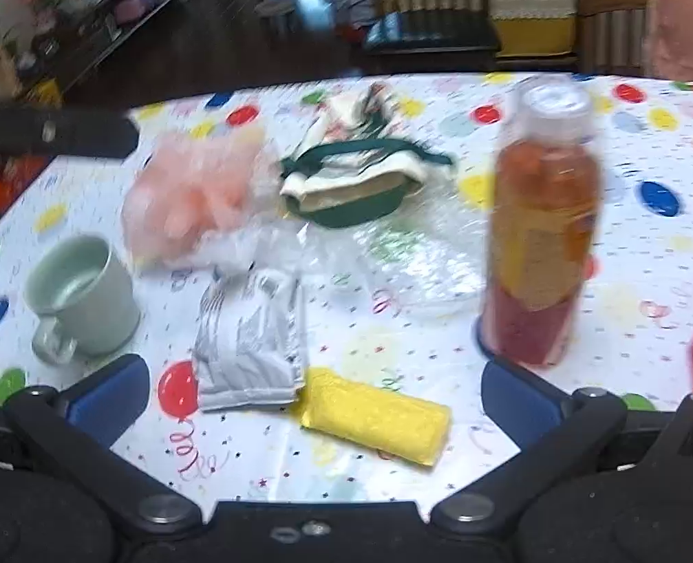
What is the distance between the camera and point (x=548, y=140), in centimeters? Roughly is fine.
22

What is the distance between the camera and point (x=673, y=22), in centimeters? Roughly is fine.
78

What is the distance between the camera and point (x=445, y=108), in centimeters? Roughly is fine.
55

